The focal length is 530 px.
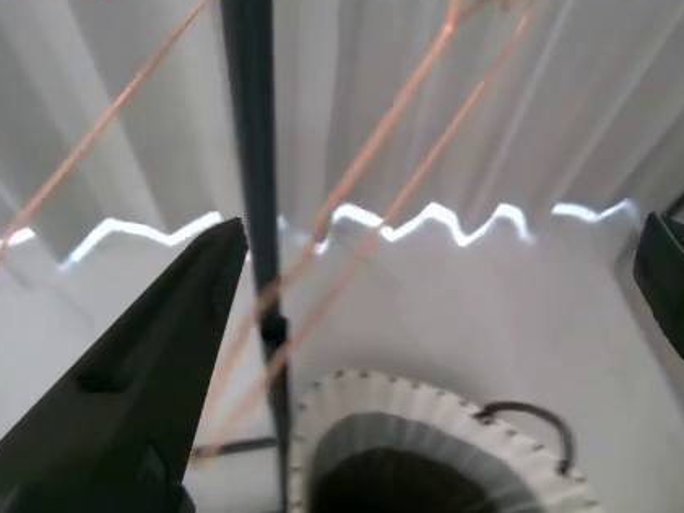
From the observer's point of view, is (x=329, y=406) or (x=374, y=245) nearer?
(x=329, y=406)

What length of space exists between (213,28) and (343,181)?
0.438m

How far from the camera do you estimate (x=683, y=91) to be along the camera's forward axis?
1036 millimetres

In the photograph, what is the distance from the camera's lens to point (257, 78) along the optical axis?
229 millimetres

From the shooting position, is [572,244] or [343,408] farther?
[572,244]

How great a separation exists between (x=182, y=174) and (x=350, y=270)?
1.483 ft

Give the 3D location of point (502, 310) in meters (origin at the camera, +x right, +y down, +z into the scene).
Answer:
(0.414, 0.140, 1.308)

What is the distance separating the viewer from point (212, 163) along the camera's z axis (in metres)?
1.127

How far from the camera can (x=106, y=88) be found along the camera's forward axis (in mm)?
936

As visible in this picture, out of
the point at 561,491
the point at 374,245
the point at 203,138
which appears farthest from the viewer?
the point at 374,245

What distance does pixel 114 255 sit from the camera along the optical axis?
4.251ft

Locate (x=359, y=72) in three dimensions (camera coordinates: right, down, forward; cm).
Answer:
(3.3, -32.5, 91.7)

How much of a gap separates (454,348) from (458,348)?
12 millimetres

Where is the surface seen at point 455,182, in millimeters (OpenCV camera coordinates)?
(284, -183, 1271)

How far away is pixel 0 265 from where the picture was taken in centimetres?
126.1

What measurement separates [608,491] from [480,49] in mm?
987

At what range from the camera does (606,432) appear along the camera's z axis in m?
1.178

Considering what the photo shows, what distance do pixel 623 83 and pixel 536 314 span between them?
59.8 cm

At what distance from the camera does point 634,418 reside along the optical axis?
1.199 metres

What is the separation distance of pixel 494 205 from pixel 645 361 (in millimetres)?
563

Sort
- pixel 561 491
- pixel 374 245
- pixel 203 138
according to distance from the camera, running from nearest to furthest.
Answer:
pixel 561 491 → pixel 203 138 → pixel 374 245

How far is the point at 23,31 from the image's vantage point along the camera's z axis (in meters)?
0.842

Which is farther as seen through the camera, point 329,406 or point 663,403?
point 663,403
